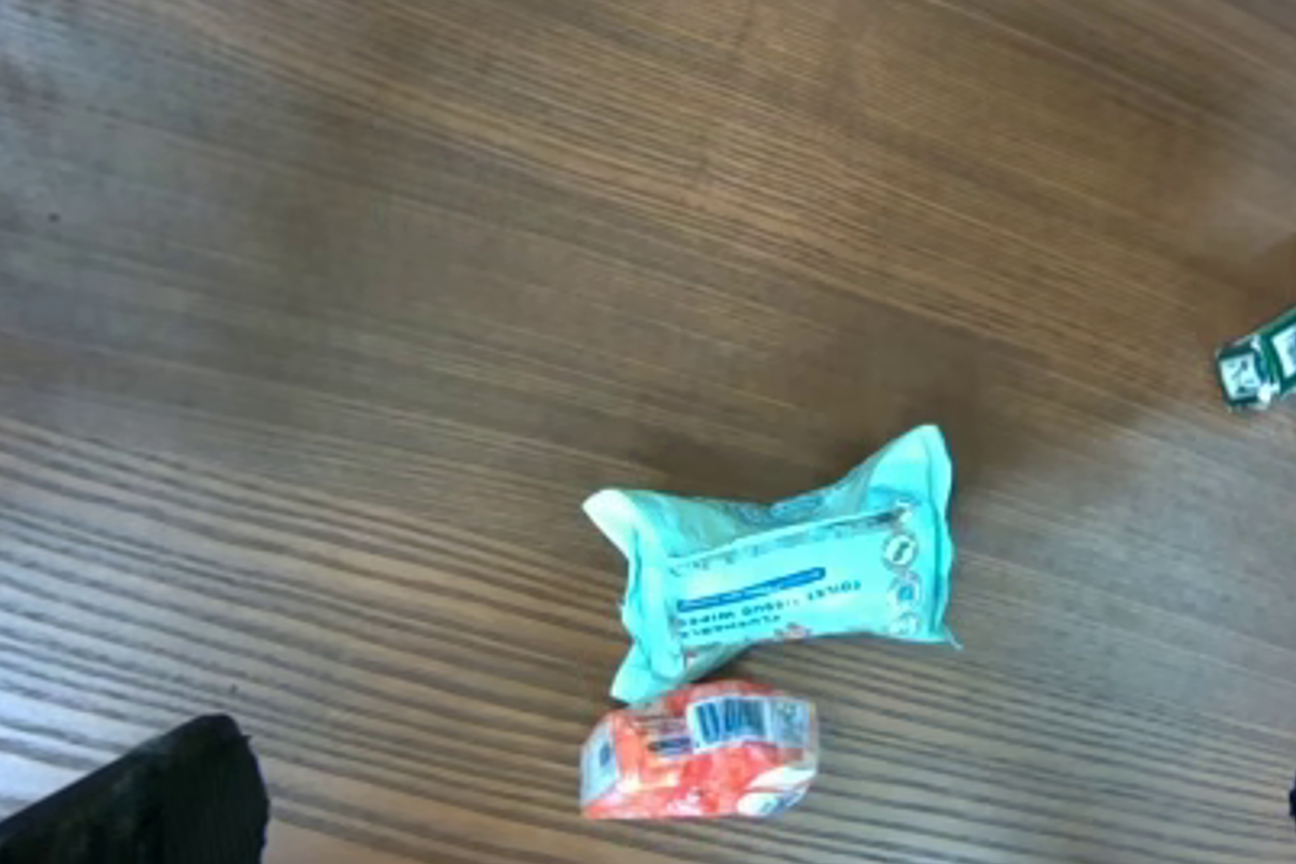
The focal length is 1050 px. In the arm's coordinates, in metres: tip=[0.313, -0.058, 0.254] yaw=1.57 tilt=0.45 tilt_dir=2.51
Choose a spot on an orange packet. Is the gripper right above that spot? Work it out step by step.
Orange packet: pixel (707, 752)
Going straight down, the gripper lands at: (566, 426)
Gap right in the image ≈ 0.039 m
Gap up in the image ≈ -0.099 m
Image right, in the arm's axes = (cos(yaw), sin(yaw)) = (cos(1.57), sin(1.57)) = (0.001, 1.000)
Image up, in the arm's axes = (-sin(yaw), cos(yaw)) = (-1.000, 0.001)
Move = gap right · image right + gap up · image up = 0.039 · (0.001, 1.000) + (-0.099) · (-1.000, 0.001) = (0.099, 0.039) m
Goal = tip + move = (0.313, -0.058) + (0.099, 0.039) = (0.412, -0.019) m
Distance to move = √(0.099² + 0.039²) = 0.106 m
Lined up (within 0.02 m)? 0.106 ≥ 0.02, so no
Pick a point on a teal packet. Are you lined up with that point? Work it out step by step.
Teal packet: pixel (823, 562)
Going straight down, the gripper lands at: (566, 426)
Gap right in the image ≈ 0.077 m
Gap up in the image ≈ -0.040 m
Image right, in the arm's axes = (cos(yaw), sin(yaw)) = (cos(1.57), sin(1.57)) = (0.001, 1.000)
Image up, in the arm's axes = (-sin(yaw), cos(yaw)) = (-1.000, 0.001)
Move = gap right · image right + gap up · image up = 0.077 · (0.001, 1.000) + (-0.040) · (-1.000, 0.001) = (0.040, 0.077) m
Goal = tip + move = (0.313, -0.058) + (0.040, 0.077) = (0.353, 0.019) m
Distance to move = √(0.040² + 0.077²) = 0.087 m
Lined up (within 0.02 m)? 0.087 ≥ 0.02, so no
